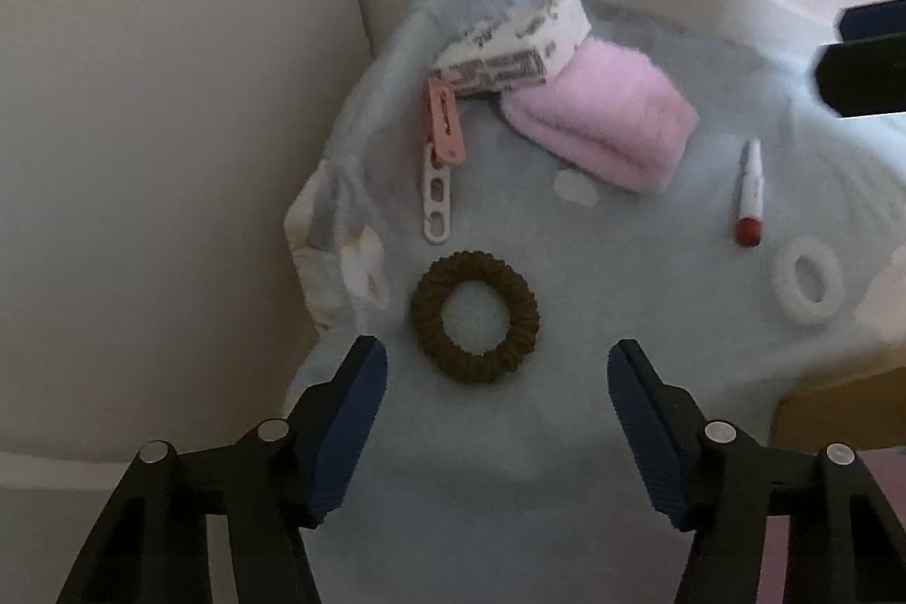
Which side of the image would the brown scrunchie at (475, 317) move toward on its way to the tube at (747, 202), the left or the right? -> right
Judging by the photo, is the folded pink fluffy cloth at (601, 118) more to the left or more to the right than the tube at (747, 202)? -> left
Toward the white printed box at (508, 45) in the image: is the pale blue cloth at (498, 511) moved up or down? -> up
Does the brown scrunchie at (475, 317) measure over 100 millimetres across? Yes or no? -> no
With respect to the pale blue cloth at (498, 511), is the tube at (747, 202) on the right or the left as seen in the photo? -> right
